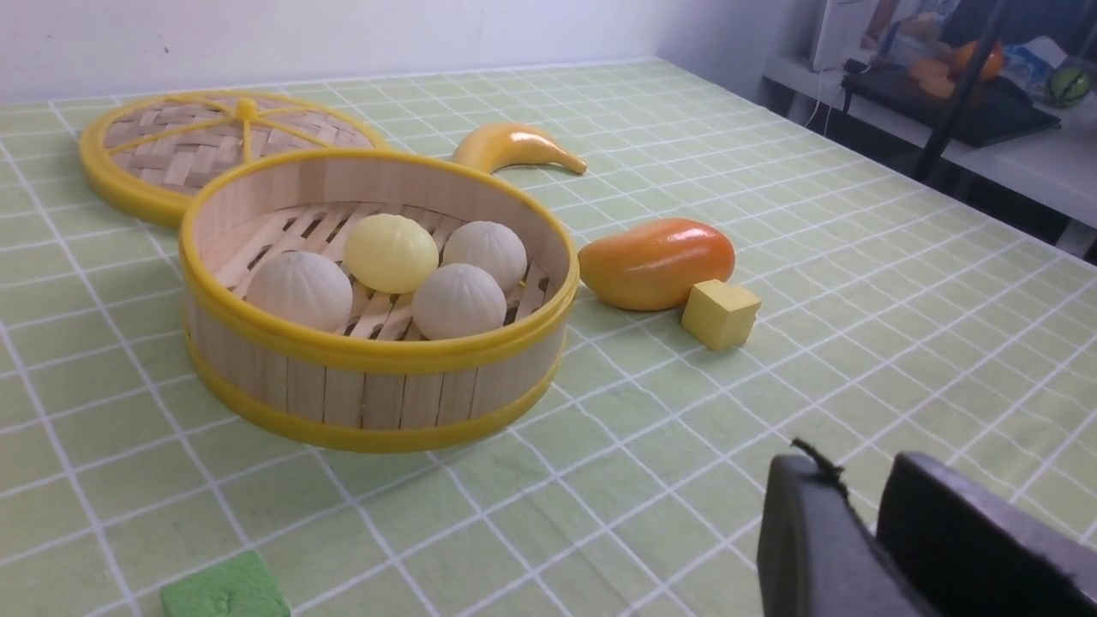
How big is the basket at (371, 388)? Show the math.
Physical size ≈ 19.8 cm
Edge pixels: (185, 300), (572, 300)
Size in the image = 572 - 185 = 387 px
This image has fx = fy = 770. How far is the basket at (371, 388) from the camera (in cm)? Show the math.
Distance = focal length * physical size / size in the image = 770 * 19.8 / 387 = 39.4 cm
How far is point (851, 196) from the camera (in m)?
0.820
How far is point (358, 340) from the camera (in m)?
0.359
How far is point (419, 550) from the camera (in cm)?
34.8
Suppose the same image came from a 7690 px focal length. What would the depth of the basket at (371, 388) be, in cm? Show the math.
Distance = focal length * physical size / size in the image = 7690 * 19.8 / 387 = 393.4 cm
